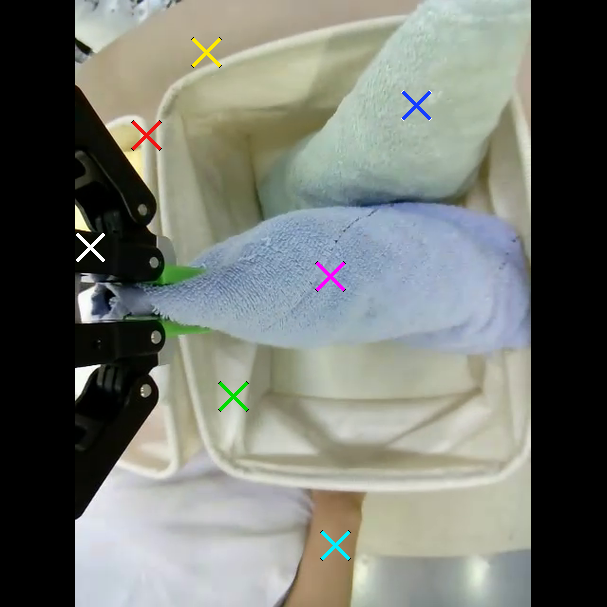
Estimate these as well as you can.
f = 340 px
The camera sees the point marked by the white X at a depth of 3 inches.
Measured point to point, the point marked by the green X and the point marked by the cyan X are 8 inches apart.
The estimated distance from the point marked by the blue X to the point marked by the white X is 6 inches.
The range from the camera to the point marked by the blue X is 5 inches.
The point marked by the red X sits 8 inches from the camera.
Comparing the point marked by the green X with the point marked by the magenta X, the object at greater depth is the point marked by the green X.
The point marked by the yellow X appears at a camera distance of 13 inches.
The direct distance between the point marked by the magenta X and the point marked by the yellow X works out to 14 inches.
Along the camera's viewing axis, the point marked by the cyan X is 11 inches out.
